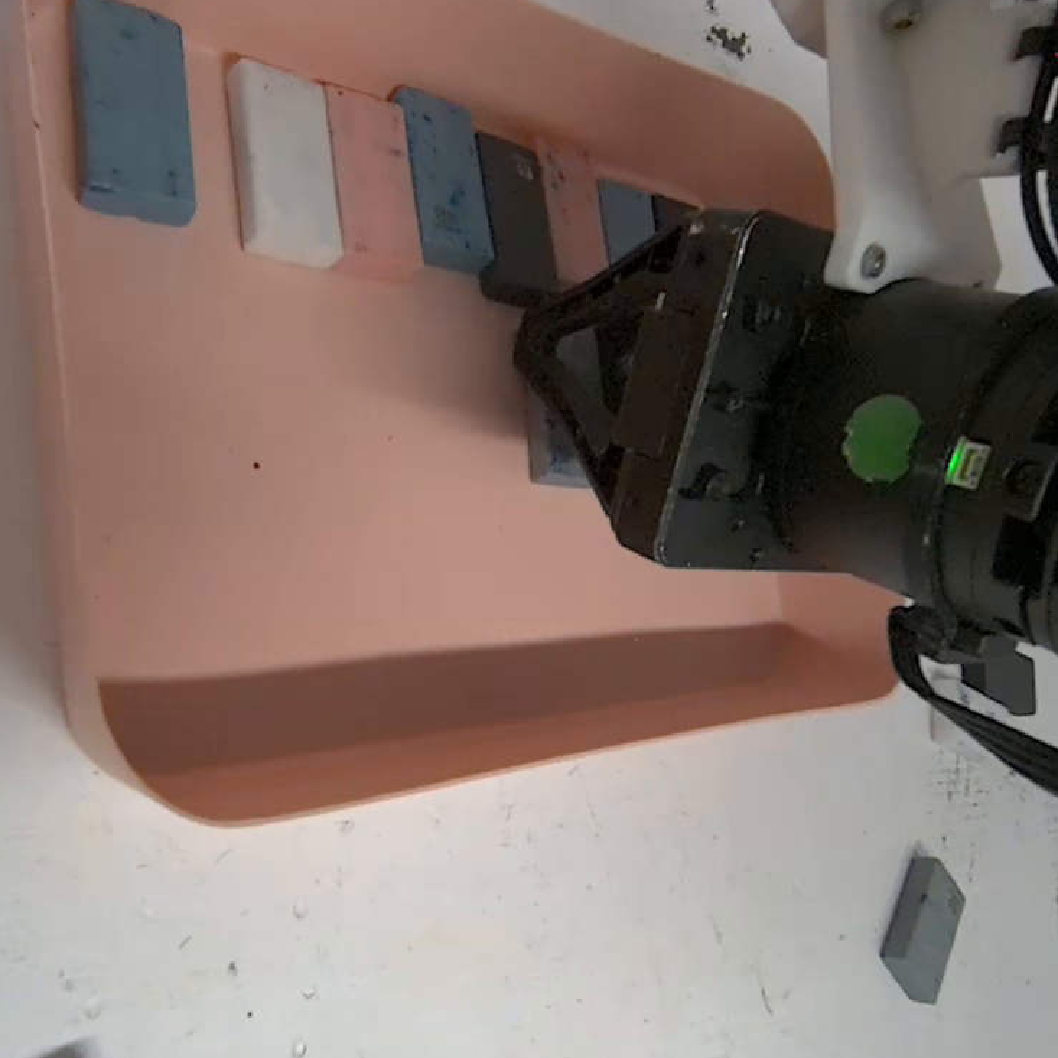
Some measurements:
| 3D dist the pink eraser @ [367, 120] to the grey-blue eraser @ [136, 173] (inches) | 3 |
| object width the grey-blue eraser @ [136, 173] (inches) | 1 |
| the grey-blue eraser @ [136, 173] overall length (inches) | 2 |
